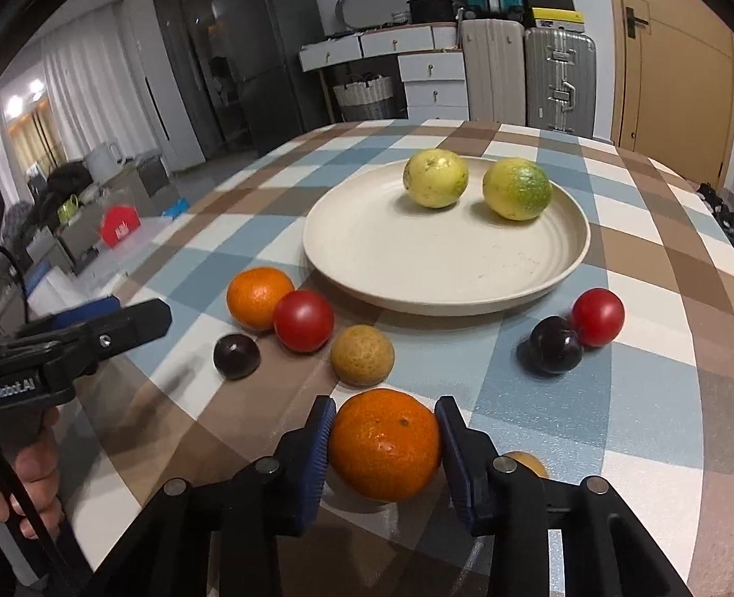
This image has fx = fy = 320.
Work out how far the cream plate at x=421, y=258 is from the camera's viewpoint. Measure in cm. 20.6 cm
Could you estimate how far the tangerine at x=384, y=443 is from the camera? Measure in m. 0.090 m
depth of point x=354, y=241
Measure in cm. 23.4 cm
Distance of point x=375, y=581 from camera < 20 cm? Yes
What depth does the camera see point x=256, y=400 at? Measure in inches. 6.1 in
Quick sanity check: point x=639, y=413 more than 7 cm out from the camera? Yes
